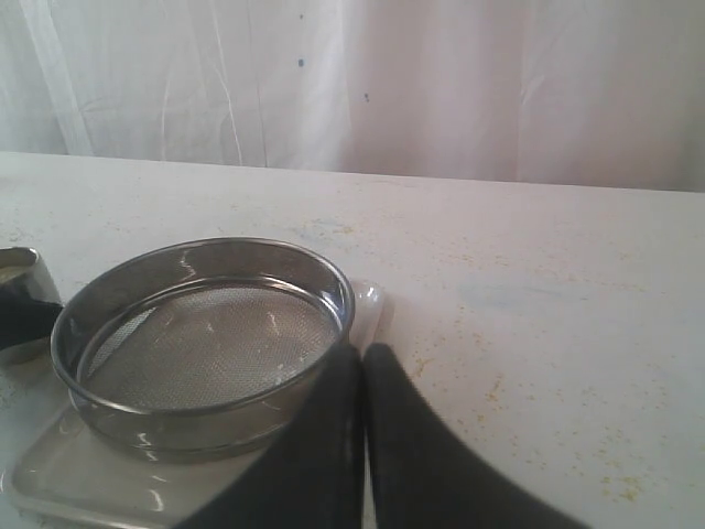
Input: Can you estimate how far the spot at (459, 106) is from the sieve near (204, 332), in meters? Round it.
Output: Between the sieve near (204, 332) and the spot at (459, 106), the distance is 0.48 meters.
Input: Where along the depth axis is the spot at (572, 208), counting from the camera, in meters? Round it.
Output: In this image, the depth of the spot at (572, 208) is roughly 0.64 meters.
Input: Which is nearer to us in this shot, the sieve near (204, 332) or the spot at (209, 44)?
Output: In the comparison between the sieve near (204, 332) and the spot at (209, 44), the closer to the camera is the sieve near (204, 332).
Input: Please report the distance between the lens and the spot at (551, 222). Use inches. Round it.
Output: The spot at (551, 222) sits 24 inches from the camera.
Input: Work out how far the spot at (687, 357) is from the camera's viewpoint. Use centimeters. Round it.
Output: Seen from the camera, the spot at (687, 357) lies at a depth of 40 centimeters.
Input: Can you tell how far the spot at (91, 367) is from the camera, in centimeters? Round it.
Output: Seen from the camera, the spot at (91, 367) lies at a depth of 40 centimeters.
